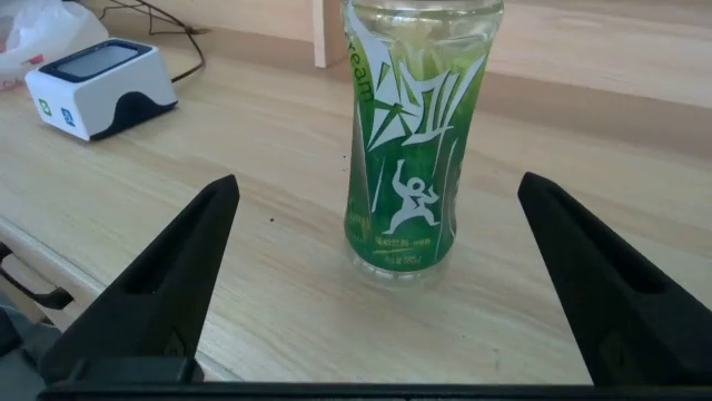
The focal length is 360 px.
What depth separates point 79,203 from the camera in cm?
30.3

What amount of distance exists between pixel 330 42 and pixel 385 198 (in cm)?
42.4

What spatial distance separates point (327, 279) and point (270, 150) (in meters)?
0.17

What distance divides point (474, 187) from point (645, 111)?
10.71 inches

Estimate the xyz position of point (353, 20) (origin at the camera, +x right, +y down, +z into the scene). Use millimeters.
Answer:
(0, -72, 144)

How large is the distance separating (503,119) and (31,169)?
481 millimetres

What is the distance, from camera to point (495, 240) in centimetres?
26.4

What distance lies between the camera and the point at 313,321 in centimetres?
21.4

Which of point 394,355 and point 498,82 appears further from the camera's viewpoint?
point 498,82

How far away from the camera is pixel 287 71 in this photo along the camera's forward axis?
53.7cm

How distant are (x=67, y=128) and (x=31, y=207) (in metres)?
0.12

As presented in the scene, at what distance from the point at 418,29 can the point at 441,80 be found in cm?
2.5

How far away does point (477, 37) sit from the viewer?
0.14 m

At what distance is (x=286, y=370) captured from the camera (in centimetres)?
19.2

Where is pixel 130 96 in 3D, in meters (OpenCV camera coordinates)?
(-0.242, -0.113, 0.392)

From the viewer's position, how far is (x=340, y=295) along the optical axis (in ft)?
0.75

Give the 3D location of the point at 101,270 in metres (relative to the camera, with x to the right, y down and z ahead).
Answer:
(-0.173, 0.048, 0.247)

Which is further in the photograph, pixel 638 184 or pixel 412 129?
pixel 638 184

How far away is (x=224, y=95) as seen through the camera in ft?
1.55

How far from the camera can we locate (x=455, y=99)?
16.0 cm

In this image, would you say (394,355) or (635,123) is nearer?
(394,355)

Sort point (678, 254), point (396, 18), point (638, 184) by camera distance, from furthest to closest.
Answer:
point (638, 184)
point (678, 254)
point (396, 18)

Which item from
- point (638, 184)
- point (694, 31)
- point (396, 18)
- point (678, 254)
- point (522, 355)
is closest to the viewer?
point (396, 18)
